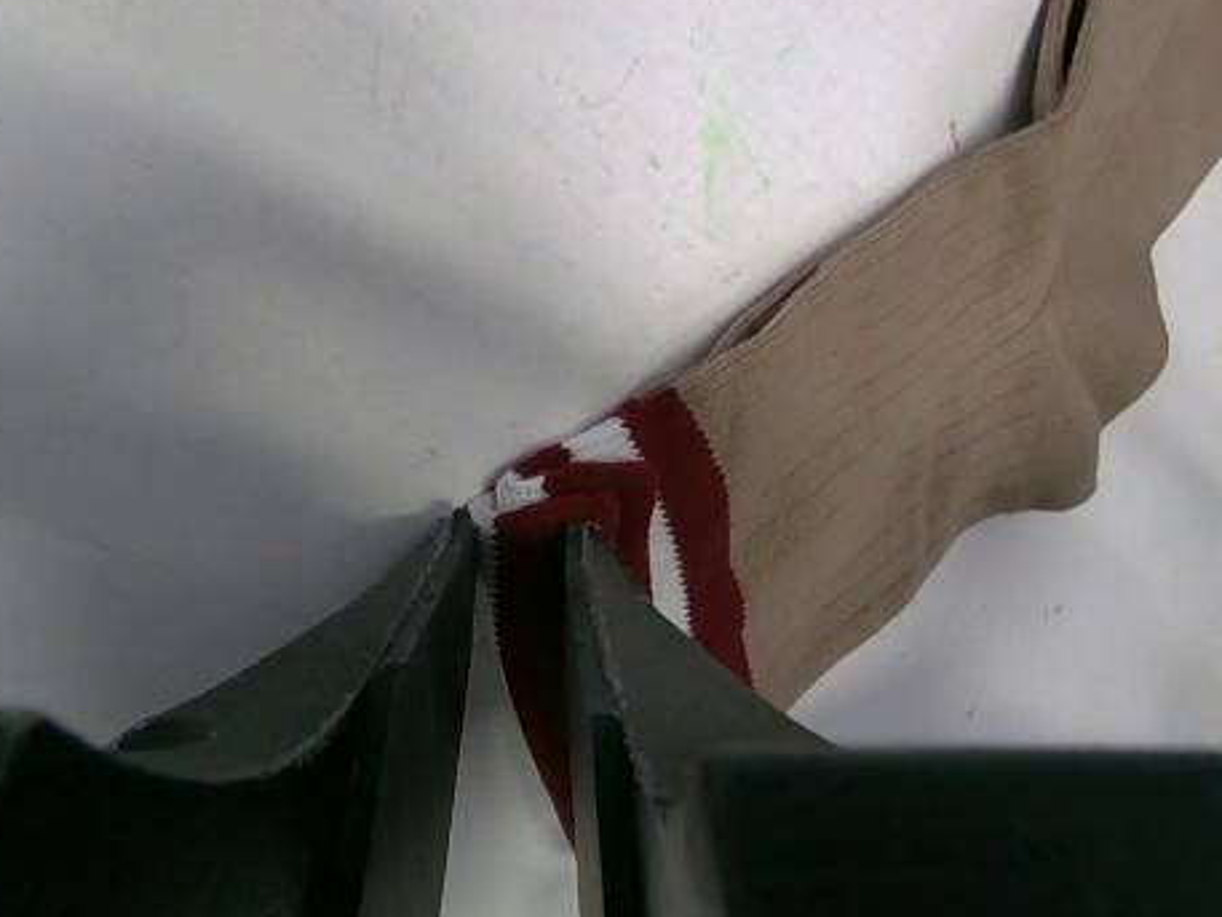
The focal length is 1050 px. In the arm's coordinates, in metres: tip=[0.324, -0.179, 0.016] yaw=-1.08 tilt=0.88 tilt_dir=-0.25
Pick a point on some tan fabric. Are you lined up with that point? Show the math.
Tan fabric: at (929, 386)
Where the gripper would land, going straight down: (512, 542)
Error right in the picture ≈ 0.102 m
Error up in the picture ≈ 0.008 m
Picture right, in the arm's axes = (cos(yaw), sin(yaw)) = (cos(-1.08), sin(-1.08)) = (0.471, -0.882)
Picture up, in the arm's axes = (-sin(yaw), cos(yaw)) = (0.882, 0.471)
Move = error right · picture right + error up · picture up = 0.102 · (0.471, -0.882) + 0.008 · (0.882, 0.471) = (0.055, -0.086) m
Target = tip + move = (0.324, -0.179) + (0.055, -0.086) = (0.379, -0.265) m
Length of the move = √(0.055² + (-0.086)²) = 0.102 m
Lined up (within 0.02 m)? 0.102 ≥ 0.02, so no
